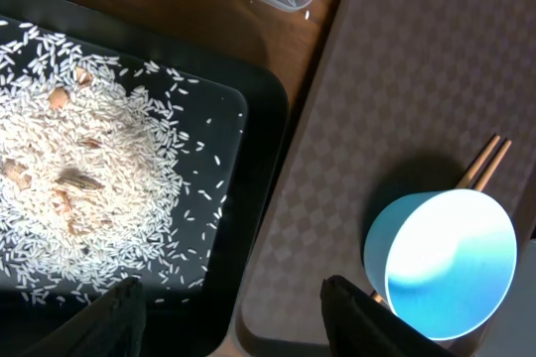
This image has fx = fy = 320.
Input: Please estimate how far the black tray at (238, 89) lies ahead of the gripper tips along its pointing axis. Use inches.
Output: 5.8 inches
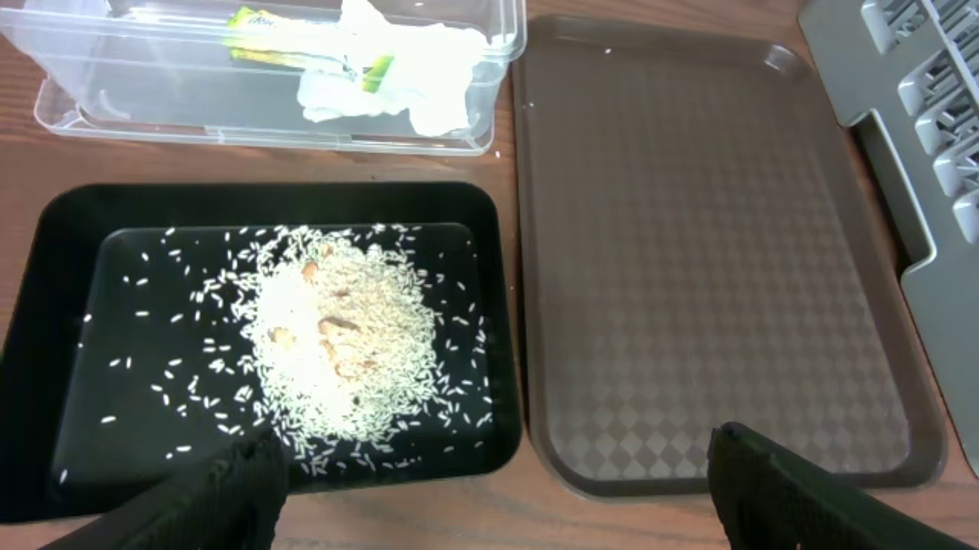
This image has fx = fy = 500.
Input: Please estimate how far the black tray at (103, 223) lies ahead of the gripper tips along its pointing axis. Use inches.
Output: 9.0 inches
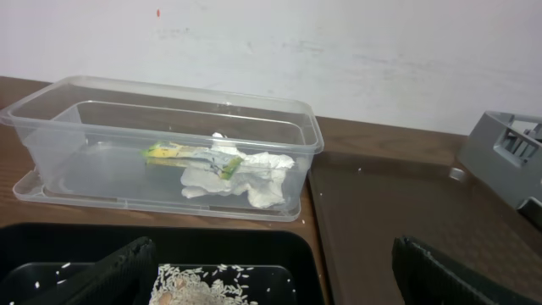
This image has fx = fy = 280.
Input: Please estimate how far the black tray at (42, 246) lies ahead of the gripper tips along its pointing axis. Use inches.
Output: 4.2 inches
